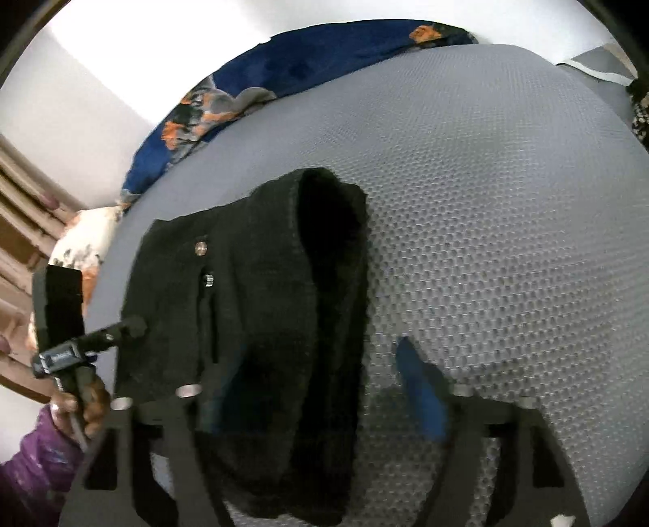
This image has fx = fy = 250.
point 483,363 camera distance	9cm
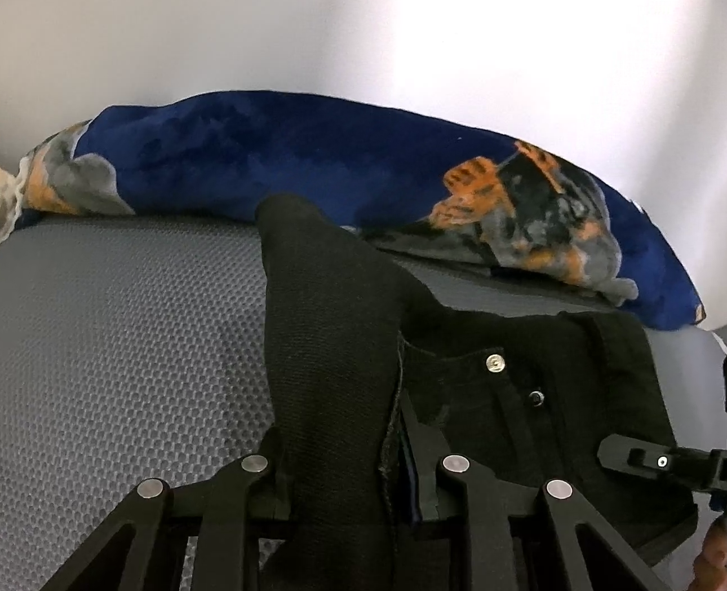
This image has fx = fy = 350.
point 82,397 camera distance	14cm
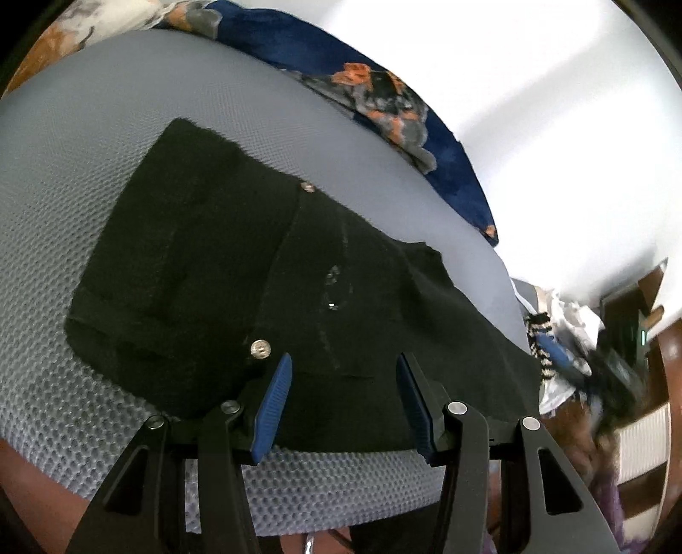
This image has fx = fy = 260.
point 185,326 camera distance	10cm
